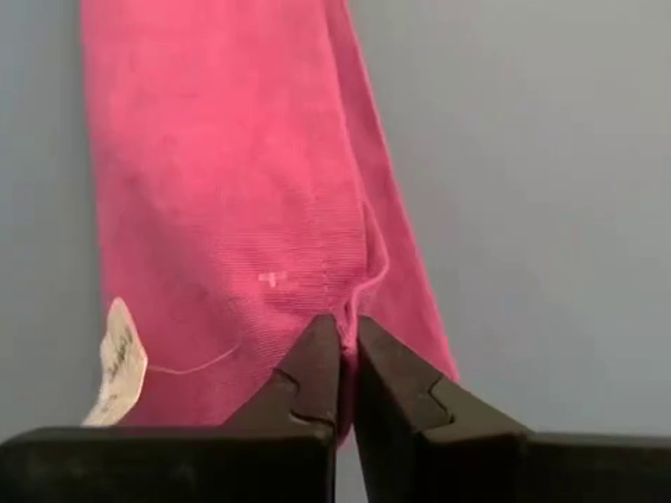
Query: In this image, is point (495, 390) over 10 cm away from the camera?
Result: yes
Query: distance from camera to point (552, 122)?
Result: approximately 28.2 cm
Query: How much is the distance from point (619, 199) to point (413, 74)?
Result: approximately 14.3 cm
Query: How far back from the lens is point (413, 74)?
Result: approximately 25.6 cm
Query: Quick check: how far is point (495, 390) from point (552, 122)?
Result: approximately 17.1 cm
Query: How far are point (482, 225) and point (229, 475) from each other?
Result: approximately 21.9 cm
